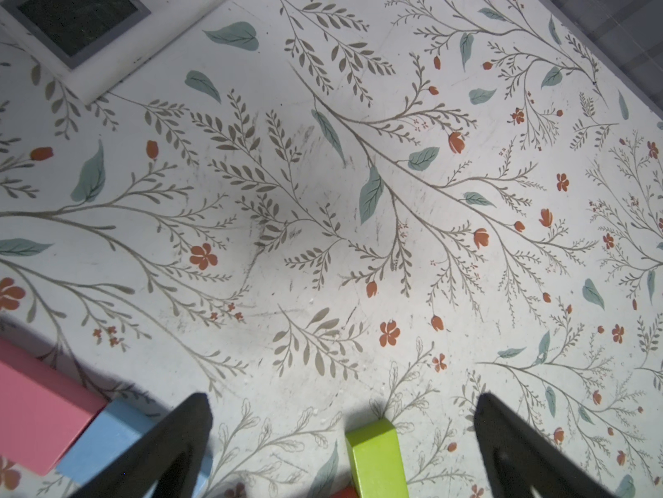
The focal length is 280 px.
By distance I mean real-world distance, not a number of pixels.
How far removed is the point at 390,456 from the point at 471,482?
0.08 m

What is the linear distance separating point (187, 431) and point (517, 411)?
23.9 cm

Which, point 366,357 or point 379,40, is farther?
point 379,40

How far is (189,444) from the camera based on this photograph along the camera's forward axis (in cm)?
8.5

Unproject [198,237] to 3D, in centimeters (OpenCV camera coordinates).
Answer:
(-7.8, -0.6, 16.6)

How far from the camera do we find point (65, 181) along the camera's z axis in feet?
0.50

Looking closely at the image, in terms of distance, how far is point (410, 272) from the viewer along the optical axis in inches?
7.87

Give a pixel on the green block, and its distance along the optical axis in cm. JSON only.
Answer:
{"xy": [374, 461], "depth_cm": 16.6}

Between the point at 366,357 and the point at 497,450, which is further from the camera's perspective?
the point at 366,357

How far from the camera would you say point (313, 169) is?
0.19 metres

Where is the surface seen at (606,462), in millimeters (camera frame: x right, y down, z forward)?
(238, 172, 232)

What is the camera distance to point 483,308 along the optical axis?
214mm

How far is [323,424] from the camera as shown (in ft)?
0.57

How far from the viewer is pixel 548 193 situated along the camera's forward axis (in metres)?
0.24

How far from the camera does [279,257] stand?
0.580ft

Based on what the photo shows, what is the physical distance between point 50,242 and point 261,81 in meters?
0.14

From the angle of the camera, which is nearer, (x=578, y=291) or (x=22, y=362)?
(x=22, y=362)

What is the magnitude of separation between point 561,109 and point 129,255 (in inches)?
14.41
